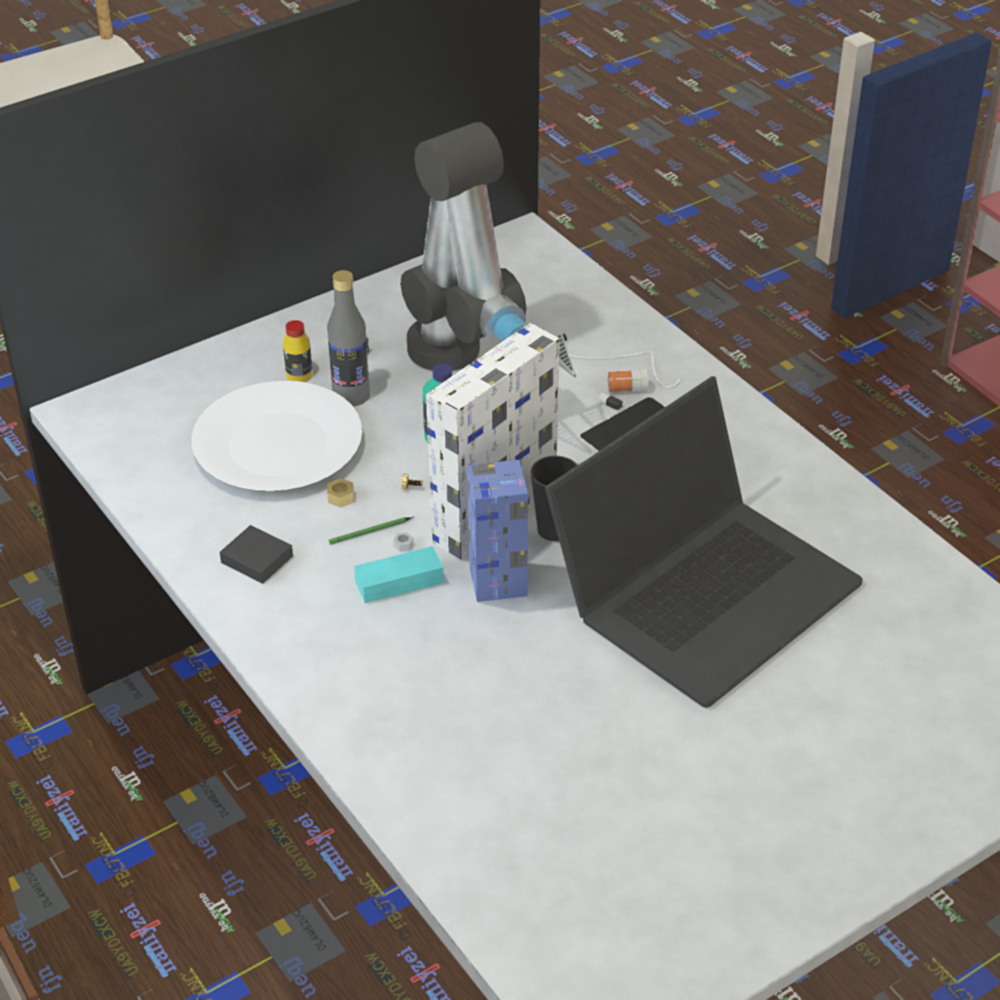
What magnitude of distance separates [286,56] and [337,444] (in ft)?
1.968

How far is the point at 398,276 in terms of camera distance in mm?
3282

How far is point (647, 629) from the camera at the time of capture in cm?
263.7

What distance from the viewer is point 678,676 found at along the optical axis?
8.440ft

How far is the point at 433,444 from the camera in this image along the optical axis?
265.0 centimetres

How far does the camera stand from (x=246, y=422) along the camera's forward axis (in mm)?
2986

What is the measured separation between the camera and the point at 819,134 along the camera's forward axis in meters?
4.879

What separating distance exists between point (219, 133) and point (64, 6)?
2731mm

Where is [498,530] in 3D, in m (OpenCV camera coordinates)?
(-0.002, 0.042, 2.609)

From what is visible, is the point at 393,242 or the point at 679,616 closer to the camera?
the point at 679,616

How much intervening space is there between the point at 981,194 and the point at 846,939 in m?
2.038

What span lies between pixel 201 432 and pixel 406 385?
34.1 cm

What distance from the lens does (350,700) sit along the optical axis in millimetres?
2559

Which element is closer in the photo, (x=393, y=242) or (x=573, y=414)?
(x=573, y=414)

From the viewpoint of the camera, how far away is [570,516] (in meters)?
2.598

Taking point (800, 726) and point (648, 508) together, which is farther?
point (648, 508)

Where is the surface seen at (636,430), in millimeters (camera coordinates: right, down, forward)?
(190, -97, 2652)
